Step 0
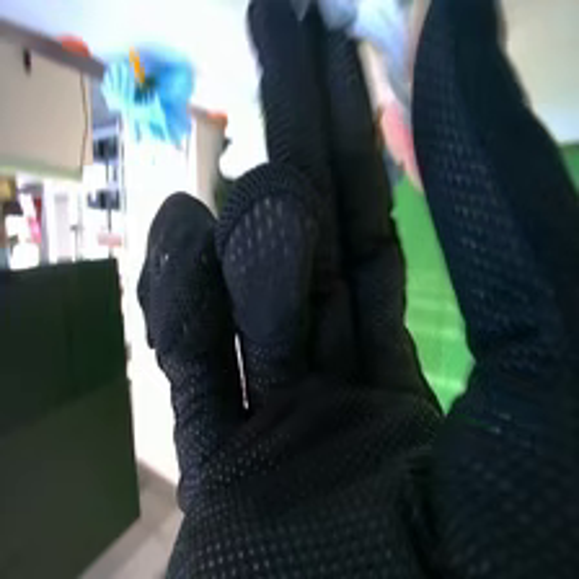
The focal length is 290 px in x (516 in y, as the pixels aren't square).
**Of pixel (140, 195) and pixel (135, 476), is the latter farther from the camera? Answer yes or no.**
no

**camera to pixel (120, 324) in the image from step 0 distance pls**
about 25.6 inches

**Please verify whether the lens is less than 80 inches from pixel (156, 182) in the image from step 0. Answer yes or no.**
no

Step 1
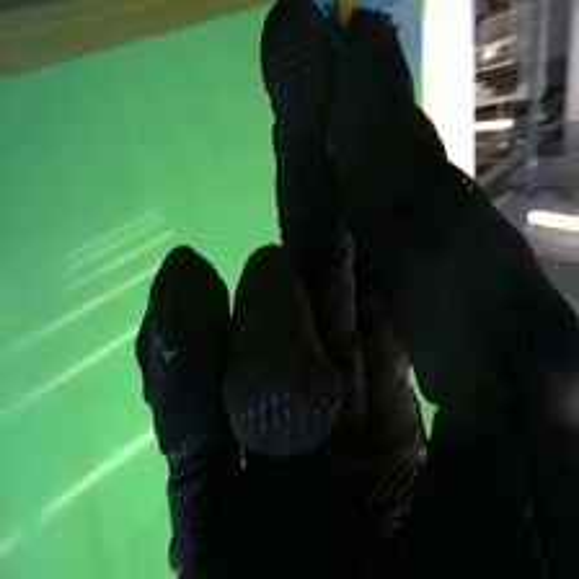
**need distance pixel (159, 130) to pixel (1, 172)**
about 10.9 inches

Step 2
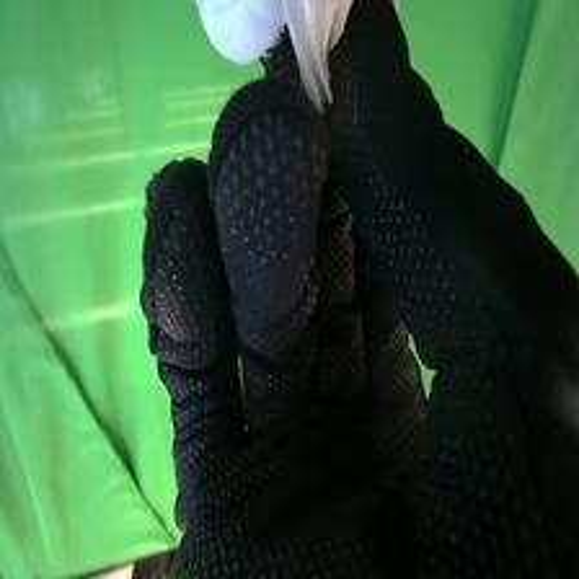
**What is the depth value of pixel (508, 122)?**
about 31.3 inches

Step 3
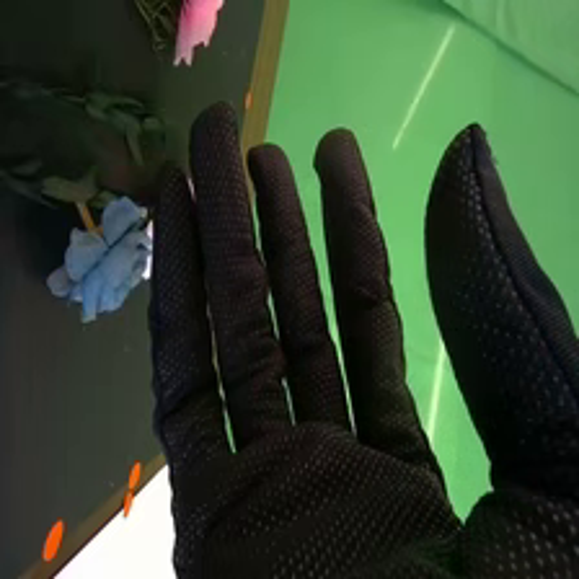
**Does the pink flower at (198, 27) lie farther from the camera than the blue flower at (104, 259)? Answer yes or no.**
yes

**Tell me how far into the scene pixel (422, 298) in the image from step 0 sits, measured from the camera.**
about 29.1 inches

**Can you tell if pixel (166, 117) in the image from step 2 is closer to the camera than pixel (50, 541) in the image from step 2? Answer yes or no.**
yes

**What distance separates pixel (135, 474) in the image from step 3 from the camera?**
about 11.3 inches

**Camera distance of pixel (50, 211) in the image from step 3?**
about 5.7 inches

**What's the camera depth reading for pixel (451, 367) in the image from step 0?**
about 28.1 inches

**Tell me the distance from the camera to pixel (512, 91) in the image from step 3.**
about 36.2 inches

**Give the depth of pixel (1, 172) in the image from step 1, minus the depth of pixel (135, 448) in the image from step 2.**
-12.9 inches

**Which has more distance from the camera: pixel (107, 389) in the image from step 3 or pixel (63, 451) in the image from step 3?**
pixel (107, 389) in the image from step 3

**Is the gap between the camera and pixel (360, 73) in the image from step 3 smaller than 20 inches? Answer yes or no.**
no

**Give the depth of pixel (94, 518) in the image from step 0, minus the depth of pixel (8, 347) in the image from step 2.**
-4.4 inches

